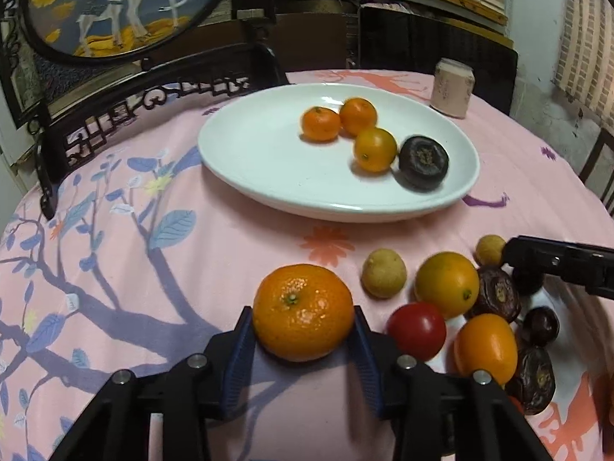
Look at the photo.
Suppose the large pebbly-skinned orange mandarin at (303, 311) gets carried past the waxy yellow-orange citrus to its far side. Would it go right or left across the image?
right
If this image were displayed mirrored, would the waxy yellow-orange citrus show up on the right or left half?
left
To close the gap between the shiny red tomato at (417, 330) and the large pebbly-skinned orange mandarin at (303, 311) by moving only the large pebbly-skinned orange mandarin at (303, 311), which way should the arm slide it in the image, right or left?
right
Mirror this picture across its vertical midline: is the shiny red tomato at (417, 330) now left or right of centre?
left
